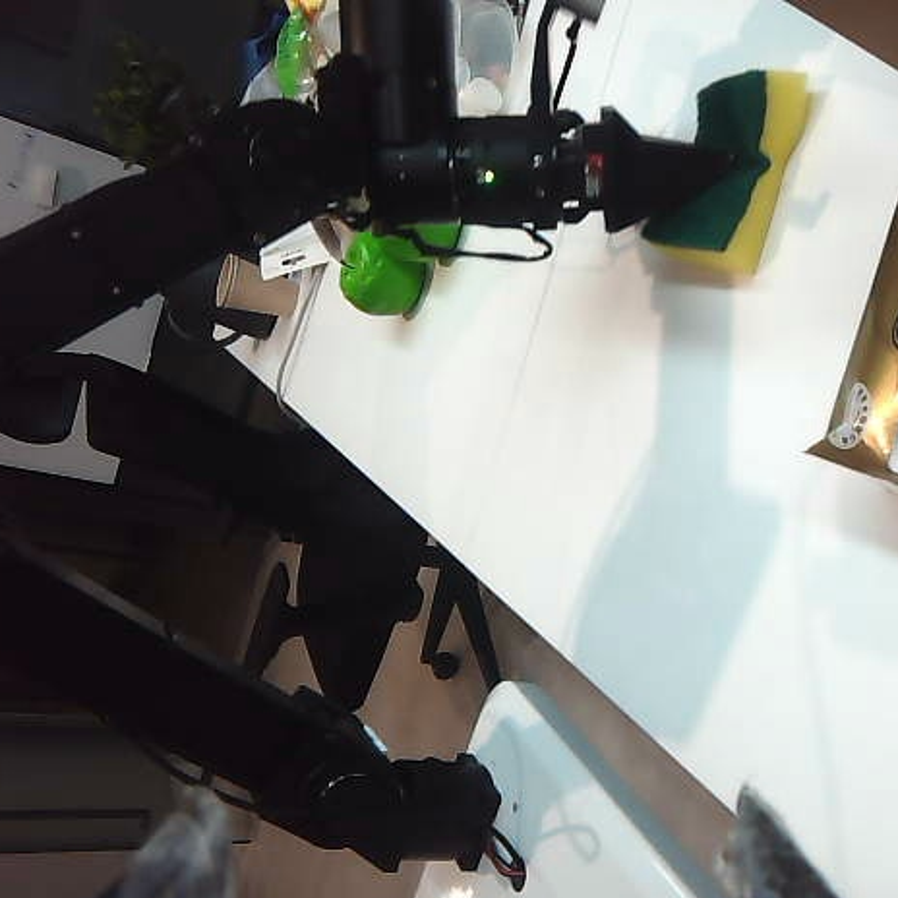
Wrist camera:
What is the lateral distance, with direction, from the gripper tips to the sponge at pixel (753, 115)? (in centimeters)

Right 9.7 cm.

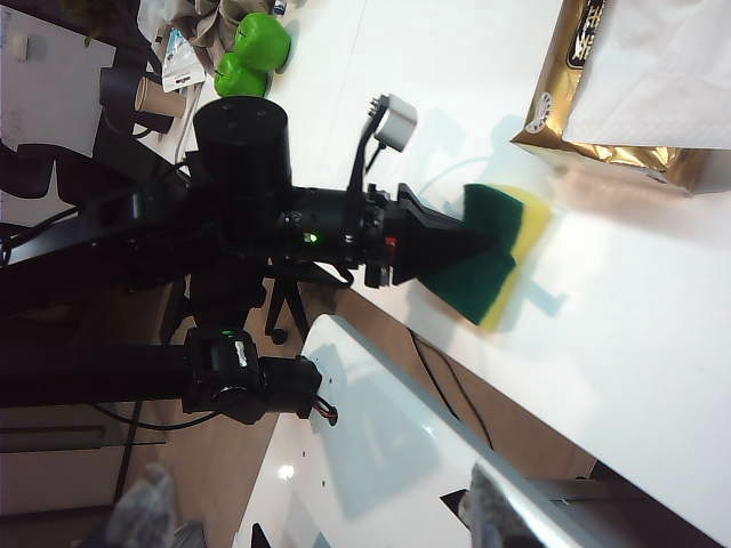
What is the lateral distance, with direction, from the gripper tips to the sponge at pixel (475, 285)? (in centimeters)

Right 8.3 cm.

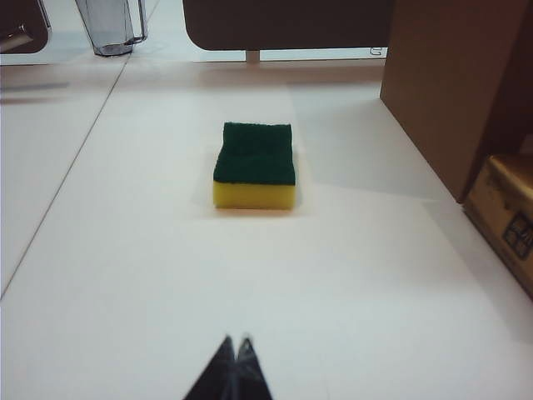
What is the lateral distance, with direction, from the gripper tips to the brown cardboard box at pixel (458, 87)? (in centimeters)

Right 16.6 cm.

